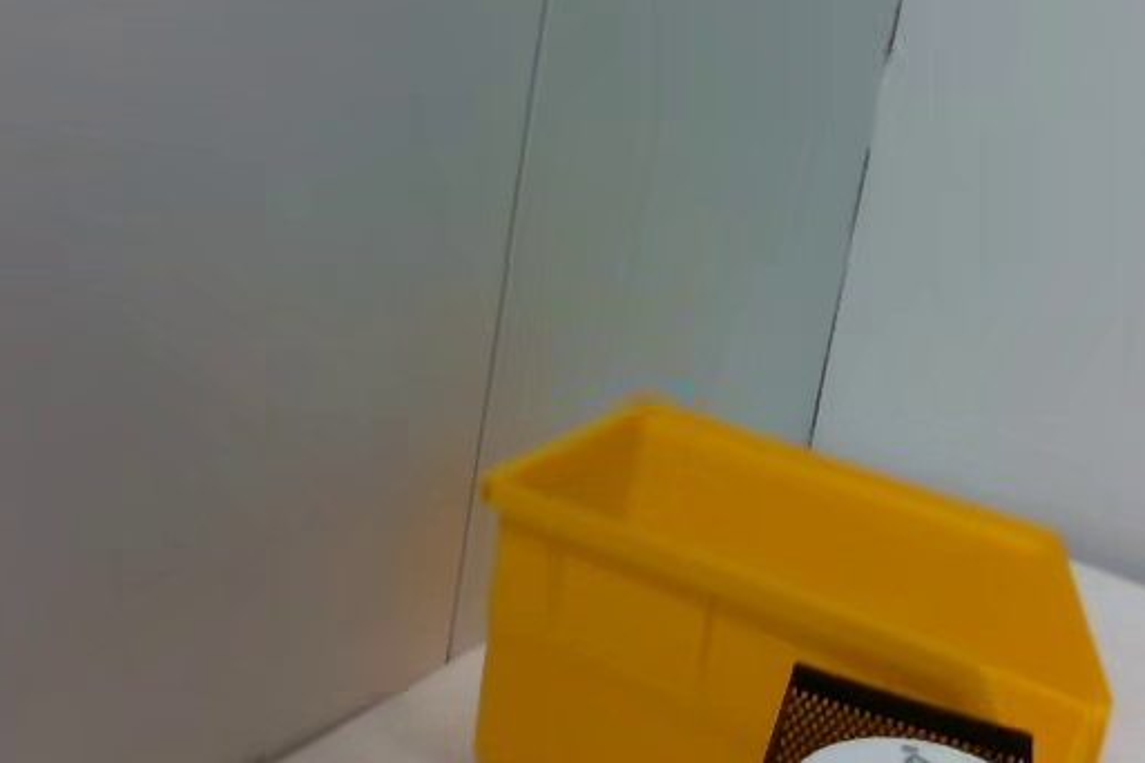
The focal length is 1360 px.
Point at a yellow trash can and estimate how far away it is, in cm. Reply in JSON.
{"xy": [688, 556], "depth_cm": 46.5}
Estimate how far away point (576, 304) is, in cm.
63.2
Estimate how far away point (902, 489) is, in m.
0.56
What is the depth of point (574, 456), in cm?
55.4
